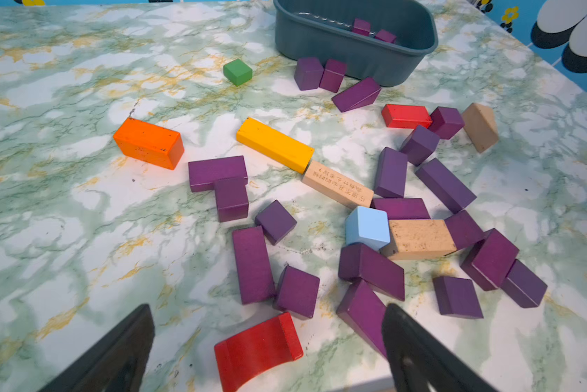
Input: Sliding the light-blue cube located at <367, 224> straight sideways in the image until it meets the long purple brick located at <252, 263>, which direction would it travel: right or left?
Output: Left.
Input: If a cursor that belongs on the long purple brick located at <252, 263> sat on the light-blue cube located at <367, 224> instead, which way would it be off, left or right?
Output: Right.
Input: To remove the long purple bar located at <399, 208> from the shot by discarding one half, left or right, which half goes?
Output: Right.
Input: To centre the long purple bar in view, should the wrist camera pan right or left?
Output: Right.
